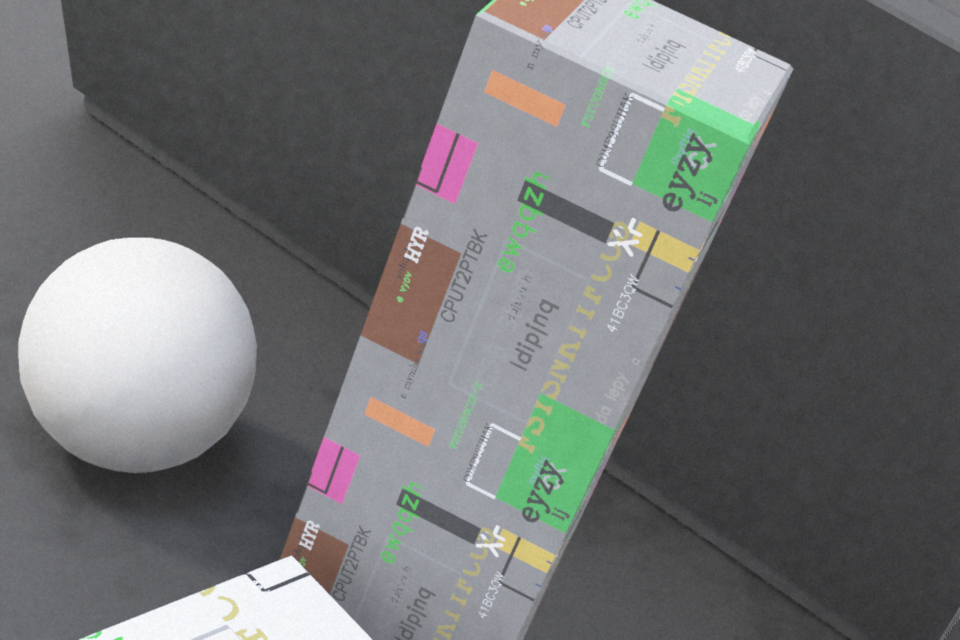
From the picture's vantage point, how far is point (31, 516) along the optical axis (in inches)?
16.79

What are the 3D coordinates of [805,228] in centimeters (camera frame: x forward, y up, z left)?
(39.9, 2.0, -7.1)

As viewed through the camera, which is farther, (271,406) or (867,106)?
(271,406)

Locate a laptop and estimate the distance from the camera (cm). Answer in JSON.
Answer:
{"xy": [776, 318], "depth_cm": 42.4}

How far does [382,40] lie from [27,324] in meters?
0.11

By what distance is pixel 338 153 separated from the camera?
0.50 m

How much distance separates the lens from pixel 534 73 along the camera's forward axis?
0.29 metres

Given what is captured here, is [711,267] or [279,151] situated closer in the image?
[711,267]

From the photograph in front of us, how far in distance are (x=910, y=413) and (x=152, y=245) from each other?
0.18 meters

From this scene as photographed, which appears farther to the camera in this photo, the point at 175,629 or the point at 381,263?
the point at 381,263

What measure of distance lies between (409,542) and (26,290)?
20.0 cm

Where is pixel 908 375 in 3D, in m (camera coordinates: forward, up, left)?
(0.407, -0.012, -0.096)

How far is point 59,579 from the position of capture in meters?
0.41

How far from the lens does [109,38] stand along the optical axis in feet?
1.78

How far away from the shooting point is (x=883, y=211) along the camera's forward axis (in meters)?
0.38

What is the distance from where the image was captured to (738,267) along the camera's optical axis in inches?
16.60

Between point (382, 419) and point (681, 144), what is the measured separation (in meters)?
0.08

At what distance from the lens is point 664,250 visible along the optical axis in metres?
0.29
